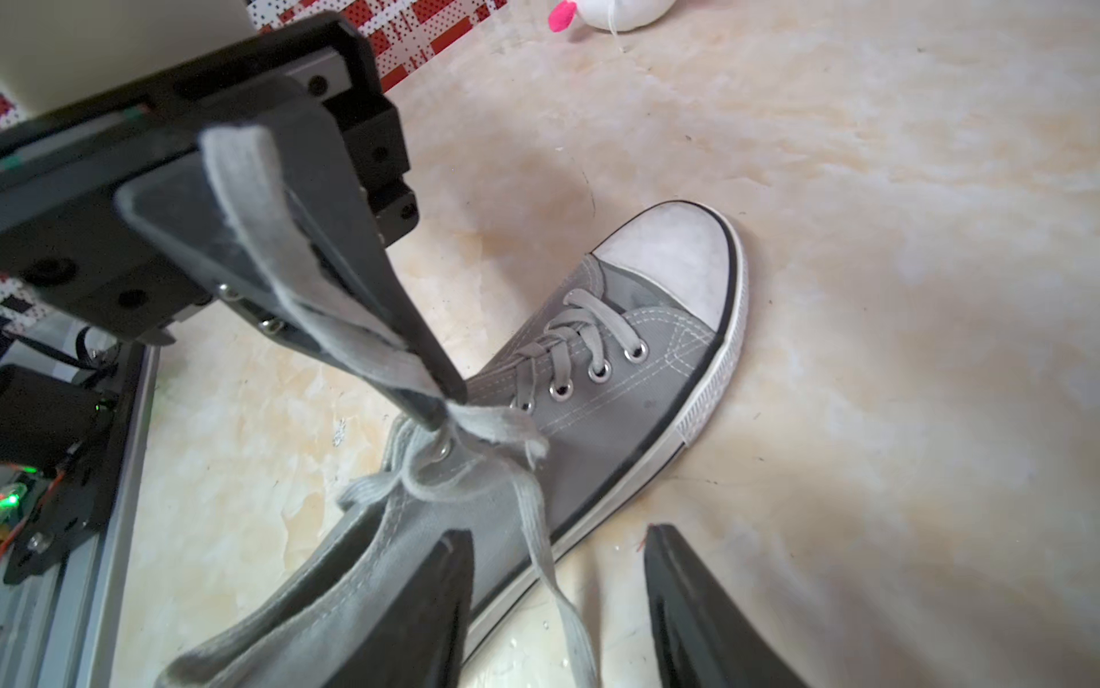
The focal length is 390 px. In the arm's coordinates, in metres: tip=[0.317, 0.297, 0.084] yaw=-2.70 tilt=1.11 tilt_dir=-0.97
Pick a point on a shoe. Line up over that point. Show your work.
Shoe: at (616, 364)
Going straight down, the gripper lands at: (608, 588)
Offset right in the image ≈ 0.017 m
Offset up in the image ≈ 0.066 m
Image right, in the arm's axes = (cos(yaw), sin(yaw)) = (cos(-2.70), sin(-2.70)) = (-0.904, -0.427)
Image up, in the arm's axes = (-sin(yaw), cos(yaw)) = (0.427, -0.904)
Move = offset right · image right + offset up · image up = 0.017 · (-0.904, -0.427) + 0.066 · (0.427, -0.904) = (0.013, -0.067) m
Goal = tip + move = (0.317, 0.297) + (0.013, -0.067) = (0.330, 0.230) m
Length of the move = √(0.013² + (-0.067)²) = 0.068 m
Lined up before moving (within 0.02 m)? 0.068 ≥ 0.02, so no
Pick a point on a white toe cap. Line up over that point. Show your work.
White toe cap: at (674, 245)
Going straight down, the gripper lands at: (608, 588)
Offset right in the image ≈ 0.047 m
Offset up in the image ≈ 0.119 m
Image right, in the arm's axes = (cos(yaw), sin(yaw)) = (cos(-2.70), sin(-2.70)) = (-0.904, -0.427)
Image up, in the arm's axes = (-sin(yaw), cos(yaw)) = (0.427, -0.904)
Move = offset right · image right + offset up · image up = 0.047 · (-0.904, -0.427) + 0.119 · (0.427, -0.904) = (0.008, -0.128) m
Goal = tip + move = (0.317, 0.297) + (0.008, -0.128) = (0.325, 0.169) m
Length of the move = √(0.008² + (-0.128)²) = 0.128 m
Lined up before moving (within 0.02 m)? 0.128 ≥ 0.02, so no
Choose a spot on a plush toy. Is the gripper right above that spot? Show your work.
Plush toy: at (613, 22)
Going straight down, the gripper lands at: (608, 588)
Offset right in the image ≈ 0.042 m
Offset up in the image ≈ 0.396 m
Image right, in the arm's axes = (cos(yaw), sin(yaw)) = (cos(-2.70), sin(-2.70)) = (-0.904, -0.427)
Image up, in the arm's axes = (-sin(yaw), cos(yaw)) = (0.427, -0.904)
Move = offset right · image right + offset up · image up = 0.042 · (-0.904, -0.427) + 0.396 · (0.427, -0.904) = (0.131, -0.376) m
Goal = tip + move = (0.317, 0.297) + (0.131, -0.376) = (0.448, -0.079) m
Length of the move = √(0.131² + (-0.376)²) = 0.398 m
Lined up (within 0.02 m)? 0.398 ≥ 0.02, so no
